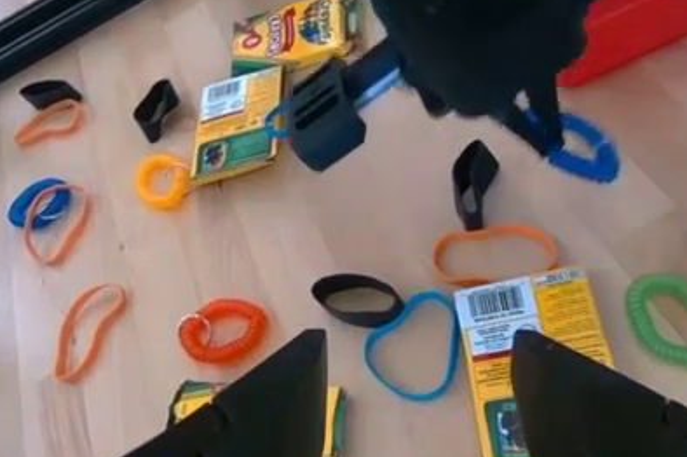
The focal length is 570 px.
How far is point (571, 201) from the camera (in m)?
0.335
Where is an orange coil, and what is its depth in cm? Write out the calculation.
Location: (227, 307)
Edges: (187, 352), (261, 310)
Size in the image = √((261 - 187)² + (352 - 310)²) = 85 px
True size ≈ 5.3 cm
Distance = focal length · true size / size in the image = 570 · 5.3 / 85 = 35.5 cm
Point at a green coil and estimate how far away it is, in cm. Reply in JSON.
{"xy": [652, 285], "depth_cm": 29.6}
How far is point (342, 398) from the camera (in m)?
0.311
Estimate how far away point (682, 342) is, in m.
0.281
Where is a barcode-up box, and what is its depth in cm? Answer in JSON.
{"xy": [541, 302], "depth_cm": 30.0}
